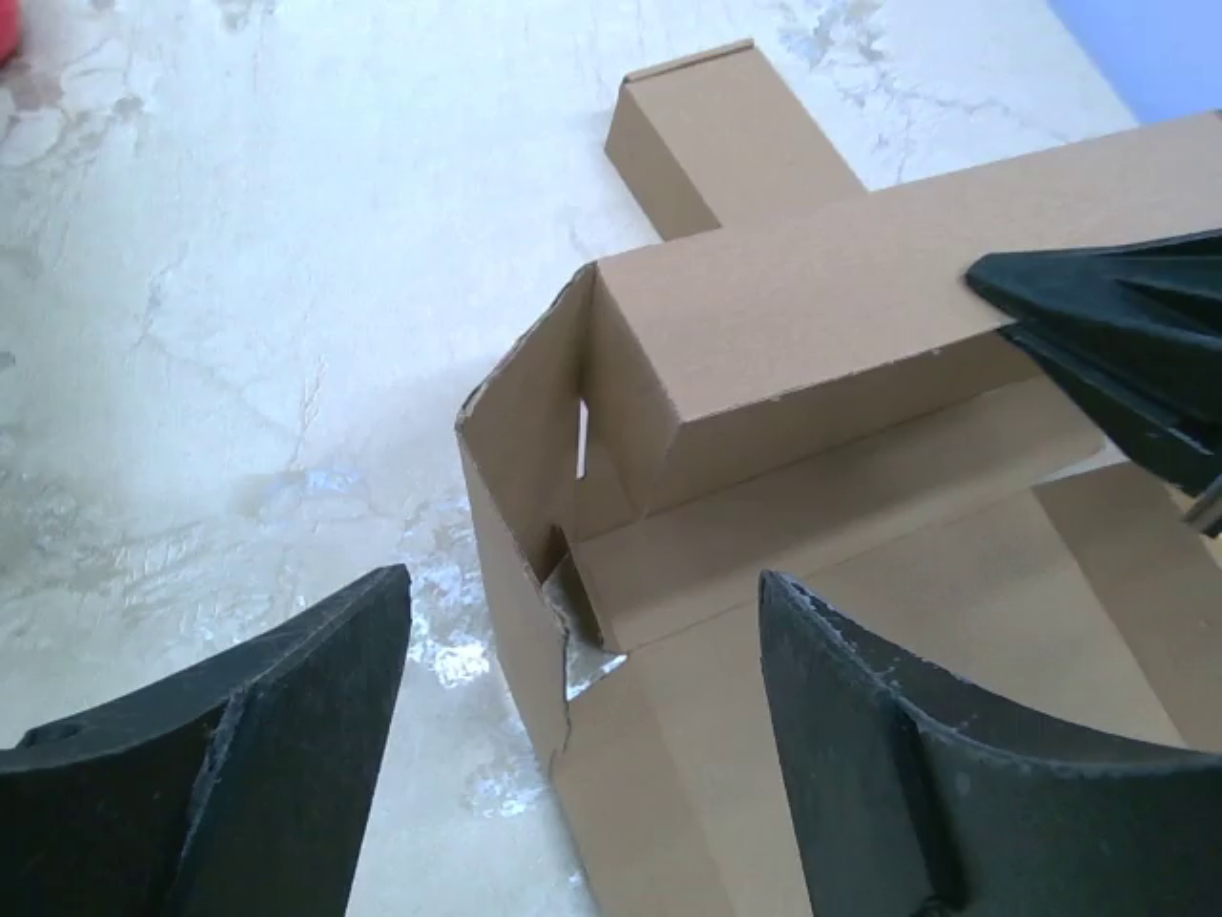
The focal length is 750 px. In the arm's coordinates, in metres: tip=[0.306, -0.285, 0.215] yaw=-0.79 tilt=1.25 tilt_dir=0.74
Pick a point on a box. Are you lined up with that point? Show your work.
Box: pixel (757, 339)
Spot straight below the gripper: (537, 694)
Error right in the image ≈ 0.051 m
Error up in the image ≈ 0.079 m
Image right, in the arm's axes = (cos(yaw), sin(yaw)) = (cos(-0.79), sin(-0.79)) = (0.704, -0.710)
Image up, in the arm's axes = (-sin(yaw), cos(yaw)) = (0.710, 0.704)
Move = error right × image right + error up × image up = 0.051 × (0.704, -0.710) + 0.079 × (0.710, 0.704) = (0.092, 0.019) m
Target = tip + move = (0.306, -0.285) + (0.092, 0.019) = (0.398, -0.266) m
Distance to move = √(0.092² + 0.019²) = 0.094 m
Lined up (within 0.02 m)? 0.094 ≥ 0.02, so no
